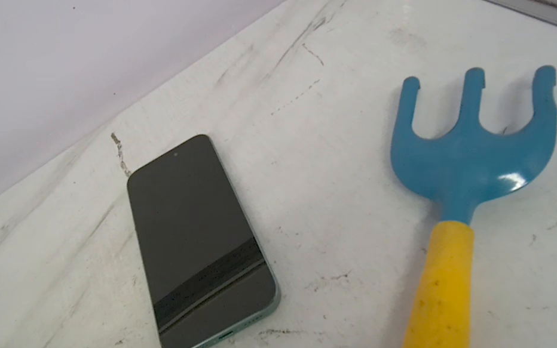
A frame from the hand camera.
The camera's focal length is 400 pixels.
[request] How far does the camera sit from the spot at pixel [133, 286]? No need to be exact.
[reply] 24 cm.
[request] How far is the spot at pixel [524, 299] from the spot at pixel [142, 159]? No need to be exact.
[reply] 26 cm.
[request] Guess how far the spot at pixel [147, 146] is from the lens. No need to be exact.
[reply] 33 cm.
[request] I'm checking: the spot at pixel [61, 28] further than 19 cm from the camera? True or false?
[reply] True.
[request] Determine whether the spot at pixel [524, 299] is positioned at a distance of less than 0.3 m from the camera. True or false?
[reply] True.
